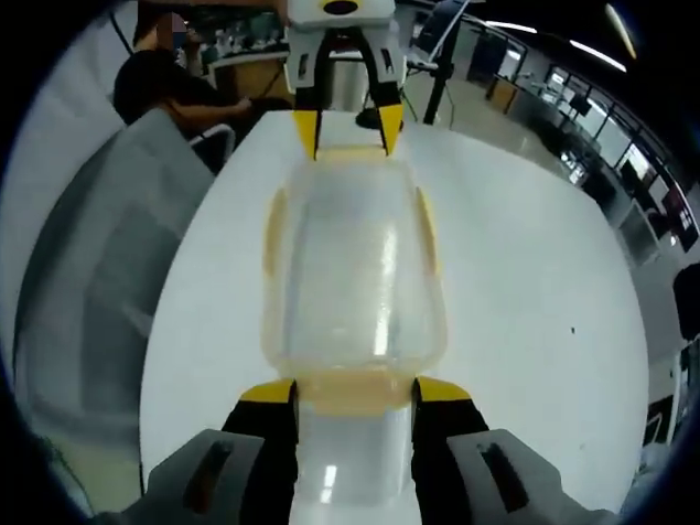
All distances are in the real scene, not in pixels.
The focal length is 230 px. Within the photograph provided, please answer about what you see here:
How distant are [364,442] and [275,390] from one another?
0.456 feet

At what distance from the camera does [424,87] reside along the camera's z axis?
239.0 centimetres

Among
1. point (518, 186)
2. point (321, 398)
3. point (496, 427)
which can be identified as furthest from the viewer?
point (518, 186)

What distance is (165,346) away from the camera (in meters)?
0.19

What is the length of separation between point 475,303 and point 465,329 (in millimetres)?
37

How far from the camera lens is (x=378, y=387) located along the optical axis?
111 millimetres

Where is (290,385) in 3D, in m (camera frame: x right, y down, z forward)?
(-0.028, 0.057, 0.096)

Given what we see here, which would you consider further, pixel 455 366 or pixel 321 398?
pixel 455 366

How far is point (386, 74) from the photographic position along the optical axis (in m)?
0.15

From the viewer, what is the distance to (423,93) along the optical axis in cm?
222.1

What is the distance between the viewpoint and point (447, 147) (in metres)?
0.43

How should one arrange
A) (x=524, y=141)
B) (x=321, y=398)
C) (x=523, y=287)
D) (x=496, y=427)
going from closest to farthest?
1. (x=321, y=398)
2. (x=496, y=427)
3. (x=523, y=287)
4. (x=524, y=141)

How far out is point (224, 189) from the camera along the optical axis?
1.012 ft

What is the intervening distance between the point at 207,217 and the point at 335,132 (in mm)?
286

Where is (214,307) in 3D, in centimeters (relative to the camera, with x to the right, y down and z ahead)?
(-14.6, 4.7, 21.8)

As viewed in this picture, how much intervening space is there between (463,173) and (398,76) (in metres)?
0.29

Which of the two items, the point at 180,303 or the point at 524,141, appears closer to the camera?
the point at 180,303

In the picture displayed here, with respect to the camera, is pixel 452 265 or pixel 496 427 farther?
pixel 452 265

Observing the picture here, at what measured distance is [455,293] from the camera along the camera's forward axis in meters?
0.25

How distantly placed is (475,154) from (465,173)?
0.371 ft

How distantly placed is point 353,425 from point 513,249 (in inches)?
12.87

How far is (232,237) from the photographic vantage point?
0.868 feet

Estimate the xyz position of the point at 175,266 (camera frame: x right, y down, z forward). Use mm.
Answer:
(-221, 3, 236)
